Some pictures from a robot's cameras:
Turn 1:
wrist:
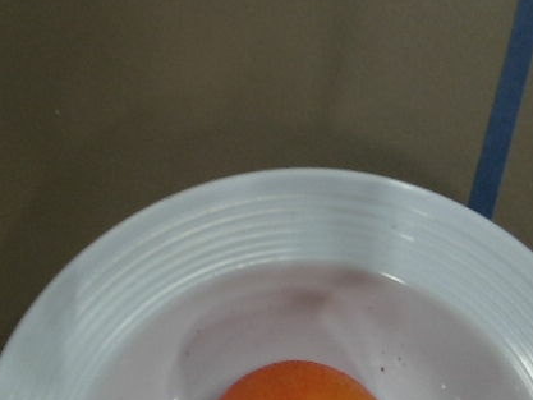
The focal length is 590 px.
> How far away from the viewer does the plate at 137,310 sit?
7.4 inches
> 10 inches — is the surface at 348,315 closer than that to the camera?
Yes
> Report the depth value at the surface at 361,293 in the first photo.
7.9 inches
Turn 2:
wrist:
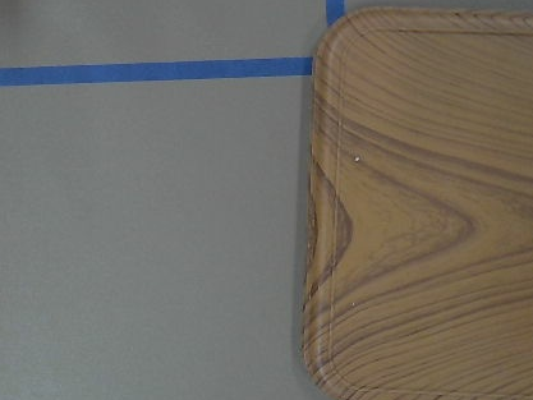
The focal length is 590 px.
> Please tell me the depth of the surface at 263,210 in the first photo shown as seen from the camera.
7.4 inches
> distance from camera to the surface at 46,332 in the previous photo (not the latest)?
7.2 inches
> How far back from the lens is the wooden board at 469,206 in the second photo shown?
12.6 inches
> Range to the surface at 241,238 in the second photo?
13.0 inches
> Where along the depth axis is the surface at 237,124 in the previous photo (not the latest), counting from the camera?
8.7 inches
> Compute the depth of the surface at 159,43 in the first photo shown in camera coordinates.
8.6 inches
